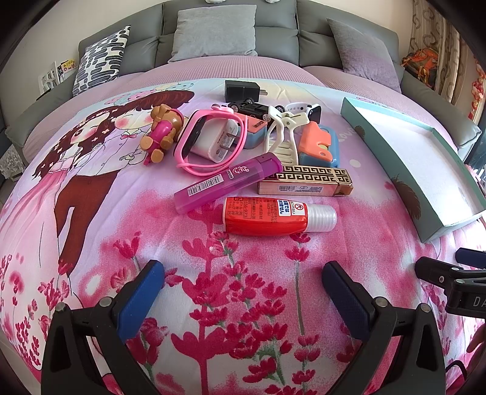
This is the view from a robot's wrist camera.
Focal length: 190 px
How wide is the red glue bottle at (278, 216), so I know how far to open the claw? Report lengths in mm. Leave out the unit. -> 23
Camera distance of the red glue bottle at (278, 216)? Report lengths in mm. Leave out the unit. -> 110
